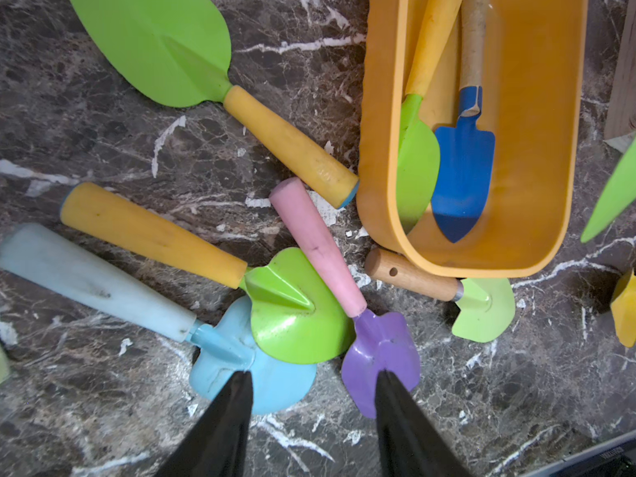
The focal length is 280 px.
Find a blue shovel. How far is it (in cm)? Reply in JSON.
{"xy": [36, 255], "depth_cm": 14.3}
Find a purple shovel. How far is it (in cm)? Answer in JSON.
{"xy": [384, 347], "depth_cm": 21.0}
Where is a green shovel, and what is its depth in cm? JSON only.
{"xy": [156, 27], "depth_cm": 16.7}
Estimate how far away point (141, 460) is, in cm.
18.3
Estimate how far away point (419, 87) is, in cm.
21.9
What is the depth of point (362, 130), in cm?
20.2
